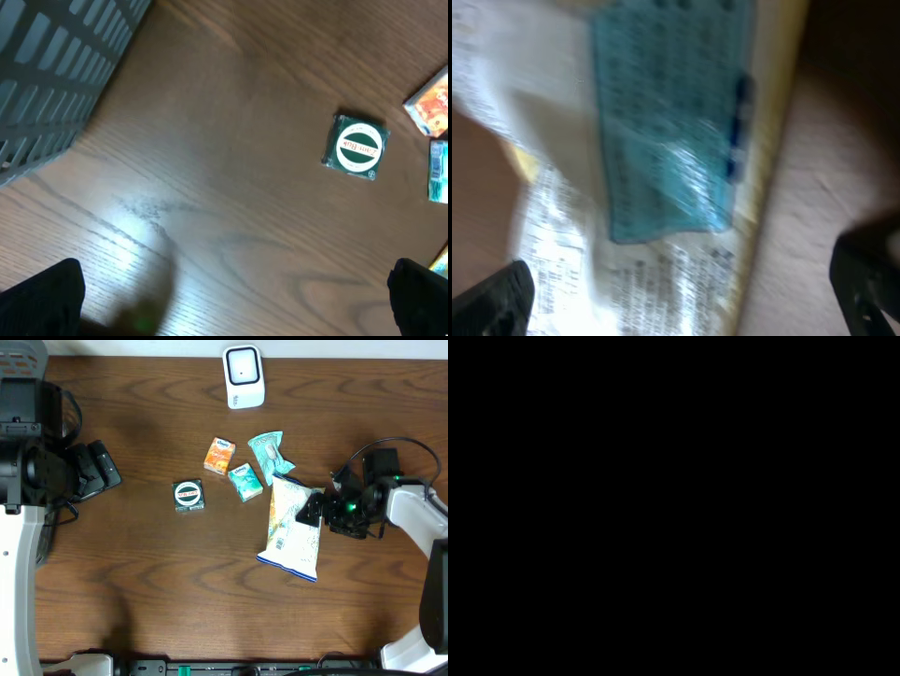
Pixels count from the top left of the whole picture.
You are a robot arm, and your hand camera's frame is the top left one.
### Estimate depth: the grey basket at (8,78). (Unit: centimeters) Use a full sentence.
The distance between the lens and the grey basket at (8,78) is 15 cm.

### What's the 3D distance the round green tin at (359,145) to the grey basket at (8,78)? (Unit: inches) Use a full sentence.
The distance of the round green tin at (359,145) from the grey basket at (8,78) is about 13 in.

